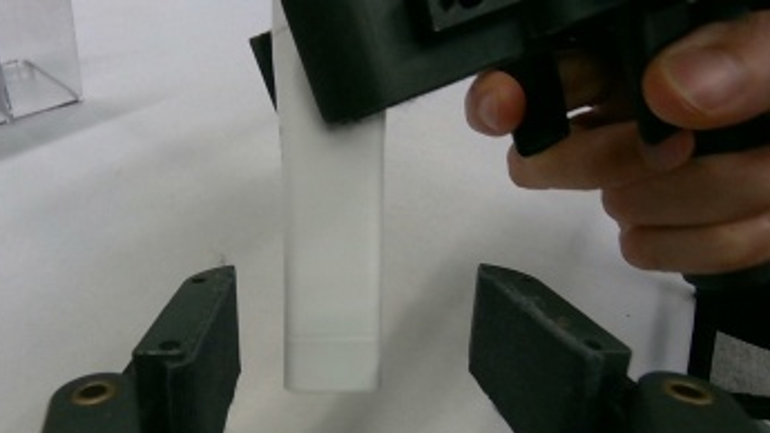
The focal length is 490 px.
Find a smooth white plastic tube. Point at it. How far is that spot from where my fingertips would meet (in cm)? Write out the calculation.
Where the fingertips would meet: pixel (360, 295), depth ≈ 11.2 cm
Smooth white plastic tube: pixel (331, 155), depth ≈ 9.6 cm
Ahead = object depth - fingertip depth = 9.6 - 11.2 = -1.6 cm
Right of the fingertips ≈ -0.7 cm
Down from the fingertips ≈ -2.9 cm
Distance = √(ahead² + right² + down²) = √((-1.6)² + (-0.7)² + (-2.9)²) = 3.4 cm
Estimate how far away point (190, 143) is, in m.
0.267
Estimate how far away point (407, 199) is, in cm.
27.2
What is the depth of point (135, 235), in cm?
20.9
